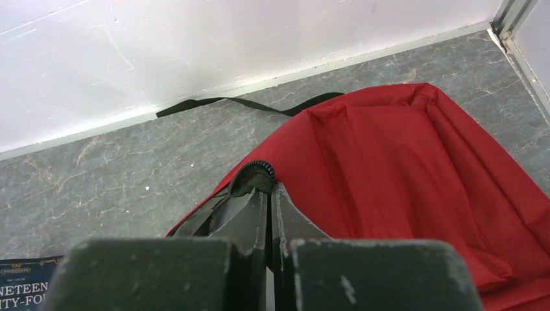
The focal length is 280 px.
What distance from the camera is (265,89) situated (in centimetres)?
53.2

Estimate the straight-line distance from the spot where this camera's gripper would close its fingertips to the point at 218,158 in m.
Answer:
0.368

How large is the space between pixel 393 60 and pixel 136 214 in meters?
0.532

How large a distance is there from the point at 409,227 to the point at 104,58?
523mm

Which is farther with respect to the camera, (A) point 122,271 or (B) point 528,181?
(B) point 528,181

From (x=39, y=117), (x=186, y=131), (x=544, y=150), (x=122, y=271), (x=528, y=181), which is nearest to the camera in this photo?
(x=122, y=271)

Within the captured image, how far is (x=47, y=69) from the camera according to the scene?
47.8 cm

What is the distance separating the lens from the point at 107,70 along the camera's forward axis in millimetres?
495

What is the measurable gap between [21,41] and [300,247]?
0.580 m

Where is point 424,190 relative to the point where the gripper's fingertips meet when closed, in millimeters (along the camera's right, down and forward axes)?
(177, 23, 174)

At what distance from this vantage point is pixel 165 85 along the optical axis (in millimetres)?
541

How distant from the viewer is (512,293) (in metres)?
0.281

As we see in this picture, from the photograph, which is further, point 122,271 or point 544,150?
point 544,150

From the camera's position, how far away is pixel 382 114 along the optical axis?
1.203 feet

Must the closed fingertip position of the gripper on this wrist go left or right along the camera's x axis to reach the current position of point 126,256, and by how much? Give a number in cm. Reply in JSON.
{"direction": "left", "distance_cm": 1.6}

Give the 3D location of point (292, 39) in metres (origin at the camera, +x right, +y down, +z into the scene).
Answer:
(0.032, -0.198, 0.471)

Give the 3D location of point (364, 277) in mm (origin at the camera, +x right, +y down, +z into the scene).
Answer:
(10, 14, 31)

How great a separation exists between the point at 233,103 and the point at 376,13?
0.289 metres

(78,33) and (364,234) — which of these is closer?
(364,234)

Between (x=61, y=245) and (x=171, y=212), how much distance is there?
0.241 metres

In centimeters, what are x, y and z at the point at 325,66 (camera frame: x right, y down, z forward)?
(9.6, -16.5, 51.4)

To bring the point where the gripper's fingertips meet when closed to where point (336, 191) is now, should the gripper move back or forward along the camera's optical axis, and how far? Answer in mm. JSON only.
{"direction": "forward", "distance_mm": 179}

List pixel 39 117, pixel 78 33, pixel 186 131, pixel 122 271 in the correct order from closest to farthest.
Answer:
pixel 122 271
pixel 78 33
pixel 186 131
pixel 39 117

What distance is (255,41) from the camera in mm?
467

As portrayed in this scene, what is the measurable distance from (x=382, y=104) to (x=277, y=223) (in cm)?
34.8

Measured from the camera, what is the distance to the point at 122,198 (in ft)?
1.745

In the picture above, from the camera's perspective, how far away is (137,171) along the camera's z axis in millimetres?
545
